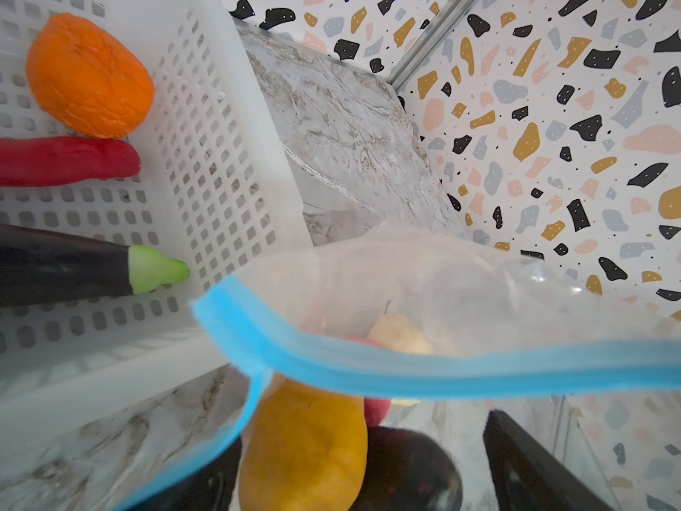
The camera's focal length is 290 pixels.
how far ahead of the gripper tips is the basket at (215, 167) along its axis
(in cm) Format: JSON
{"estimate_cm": 13.5}
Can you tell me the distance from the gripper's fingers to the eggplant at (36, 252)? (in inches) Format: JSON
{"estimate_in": 6.8}
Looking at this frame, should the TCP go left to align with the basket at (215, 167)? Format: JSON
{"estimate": true}
